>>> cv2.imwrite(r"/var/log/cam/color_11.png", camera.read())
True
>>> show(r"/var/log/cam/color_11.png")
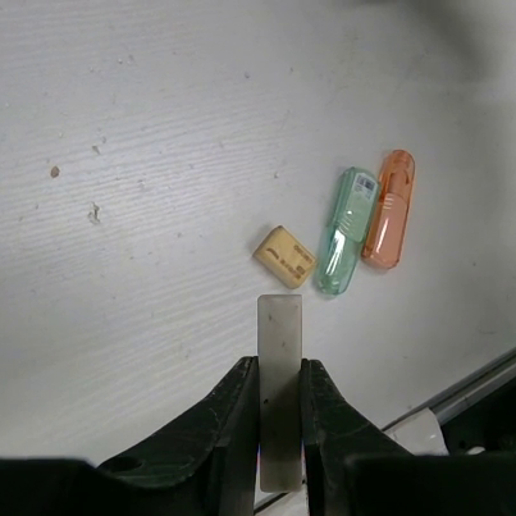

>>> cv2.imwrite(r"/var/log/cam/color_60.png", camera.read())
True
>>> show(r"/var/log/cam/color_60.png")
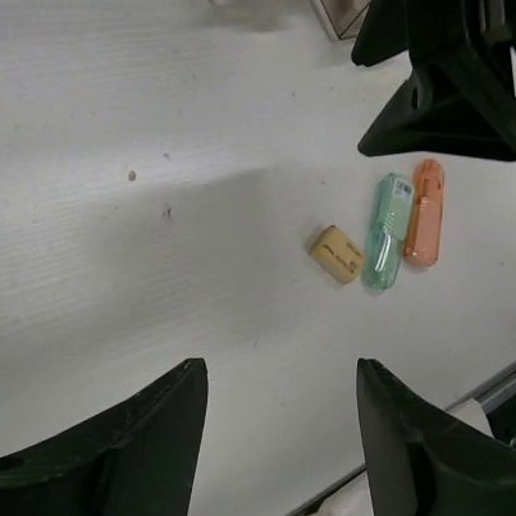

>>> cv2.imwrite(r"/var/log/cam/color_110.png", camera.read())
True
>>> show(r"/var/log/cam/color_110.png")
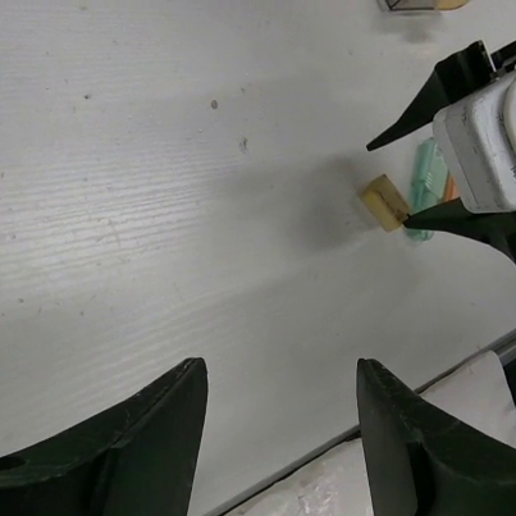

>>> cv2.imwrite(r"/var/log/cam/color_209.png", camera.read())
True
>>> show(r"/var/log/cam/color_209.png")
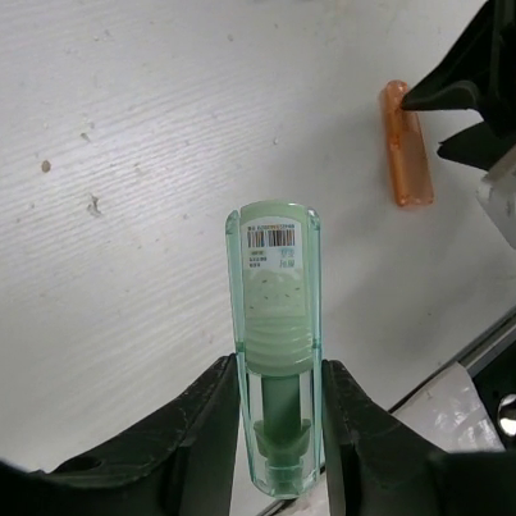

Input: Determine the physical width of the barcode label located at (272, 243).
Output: About 0.6 in across.
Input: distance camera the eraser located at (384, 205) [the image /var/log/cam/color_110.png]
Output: It's about 13.2 in away.
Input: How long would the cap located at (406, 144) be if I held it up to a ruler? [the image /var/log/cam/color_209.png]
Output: I'd put the cap located at (406, 144) at 3.3 in.
